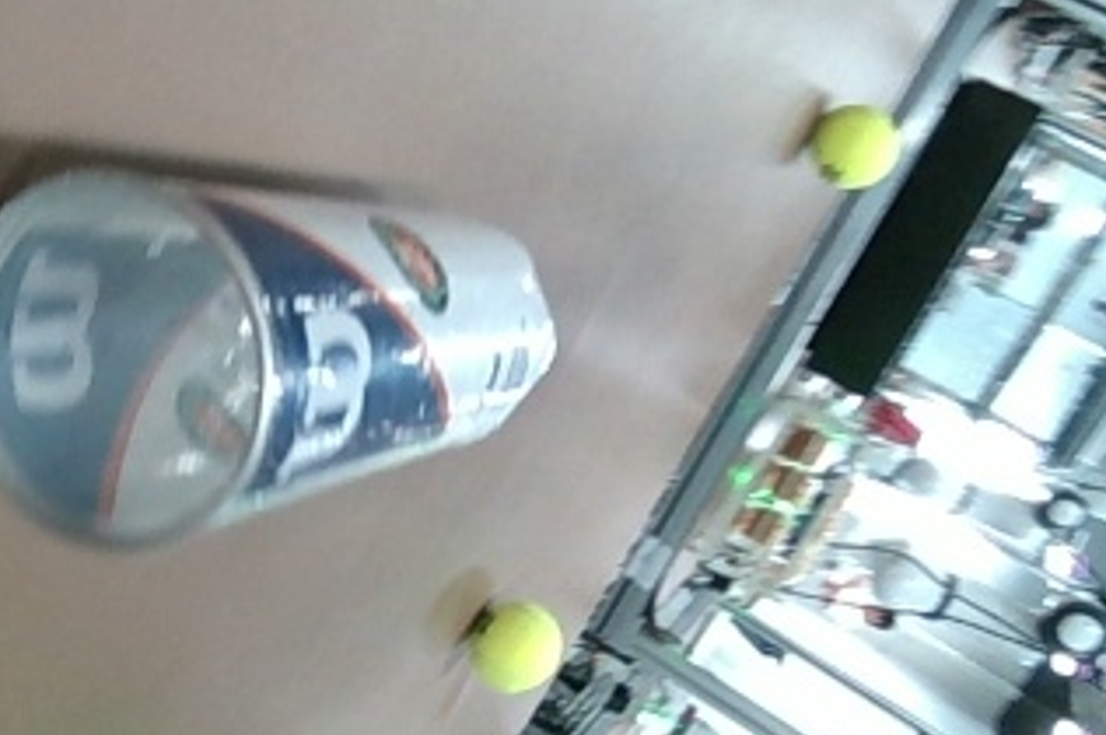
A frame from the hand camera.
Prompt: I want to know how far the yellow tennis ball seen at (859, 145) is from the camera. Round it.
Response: ~107 cm

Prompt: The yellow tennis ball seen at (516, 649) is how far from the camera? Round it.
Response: ~100 cm

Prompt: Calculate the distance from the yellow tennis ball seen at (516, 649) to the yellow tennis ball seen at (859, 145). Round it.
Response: ~48 cm

